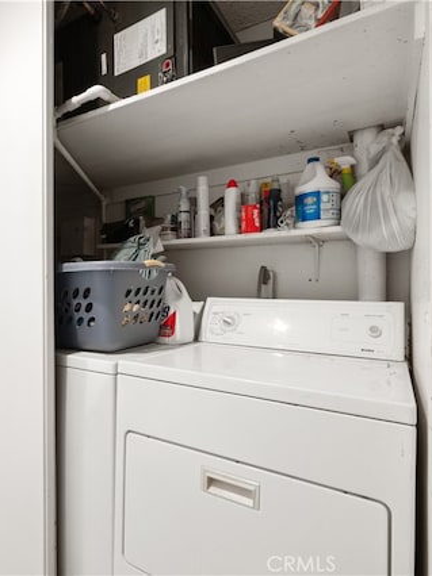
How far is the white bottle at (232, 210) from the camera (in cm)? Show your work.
Edge pixels: (231, 178), (231, 235)
Actual size ≈ 24.3 cm
Size in the image = 235 - 178 = 57 px
Focal length ≈ 360 px
Distance from the camera = focal length * actual size / size in the image = 360 * 24.3 / 57 = 153.5 cm
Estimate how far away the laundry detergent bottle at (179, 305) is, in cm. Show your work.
Edge pixels: (175, 276), (166, 344)
Actual size ≈ 27.0 cm
Size in the image = sqrt((175 - 166)^2 + (344 - 276)^2) = 69 px
Distance from the camera = focal length * actual size / size in the image = 360 * 27.0 / 69 = 140.9 cm
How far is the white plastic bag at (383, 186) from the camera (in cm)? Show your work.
Edge pixels: (382, 130), (382, 252)
Actual size ≈ 36.9 cm
Size in the image = 252 - 130 = 122 px
Distance from the camera = focal length * actual size / size in the image = 360 * 36.9 / 122 = 108.9 cm
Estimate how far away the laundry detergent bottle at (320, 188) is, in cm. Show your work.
Edge pixels: (317, 156), (317, 227)
Actual size ≈ 25.8 cm
Size in the image = 227 - 156 = 71 px
Distance from the camera = focal length * actual size / size in the image = 360 * 25.8 / 71 = 130.8 cm
